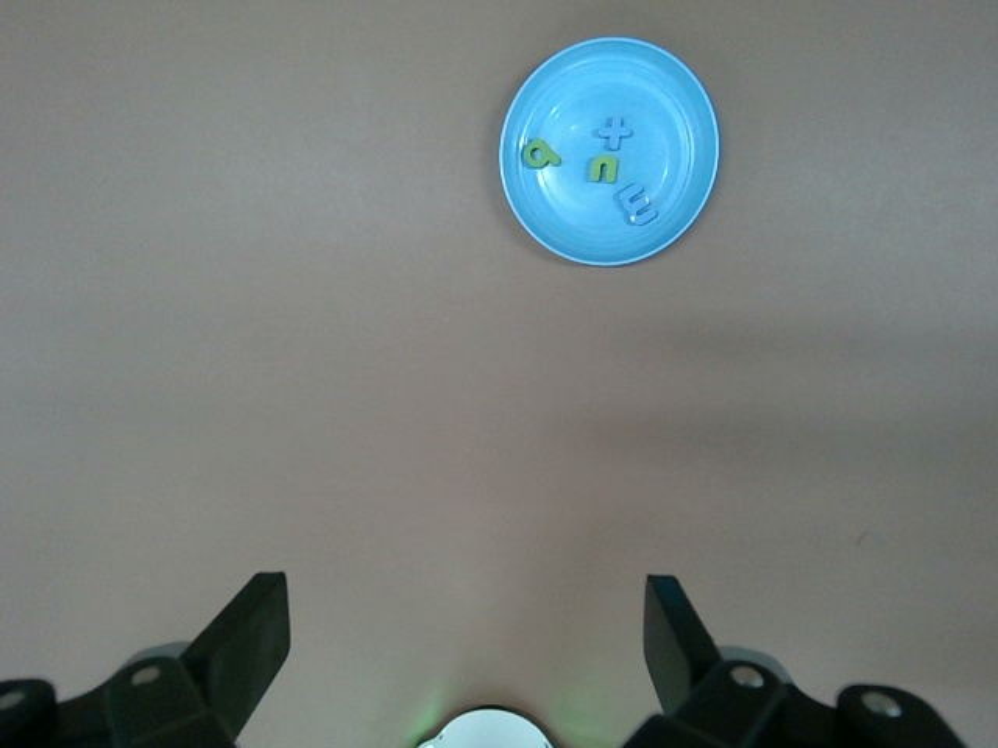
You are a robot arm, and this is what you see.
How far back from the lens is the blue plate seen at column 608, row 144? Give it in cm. Estimated at 56.6 cm.
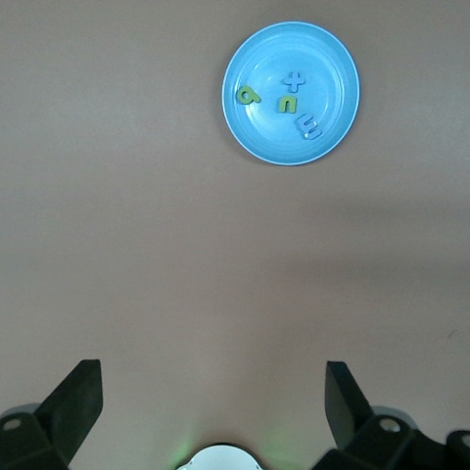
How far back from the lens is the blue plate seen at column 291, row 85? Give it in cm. Estimated at 56.6 cm.
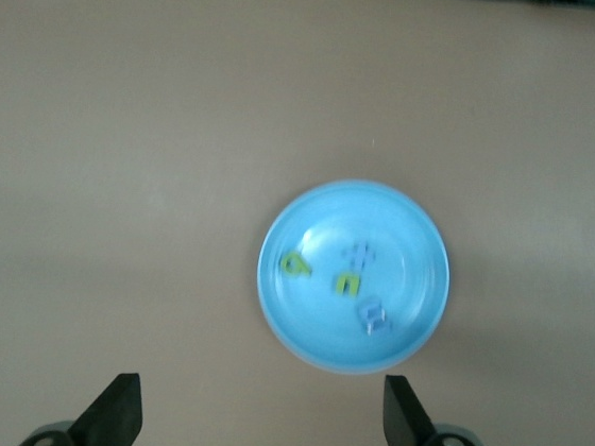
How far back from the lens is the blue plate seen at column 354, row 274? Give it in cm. Estimated at 45.2 cm.
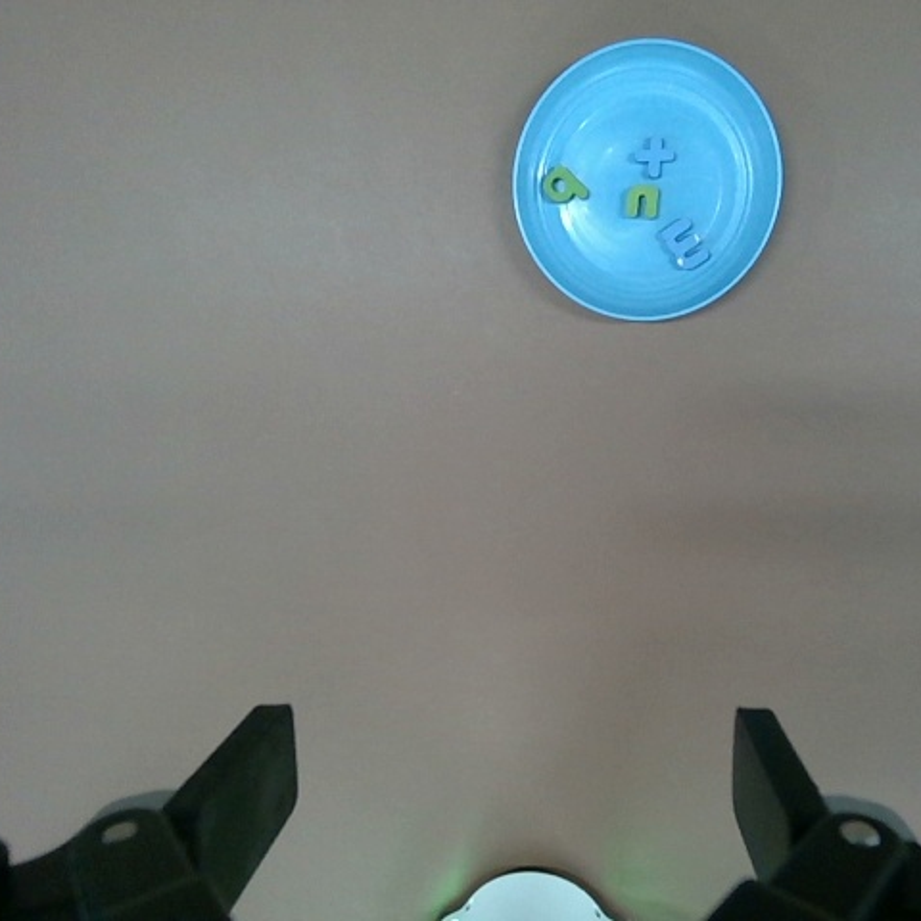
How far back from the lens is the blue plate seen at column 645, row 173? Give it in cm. Estimated at 56.7 cm.
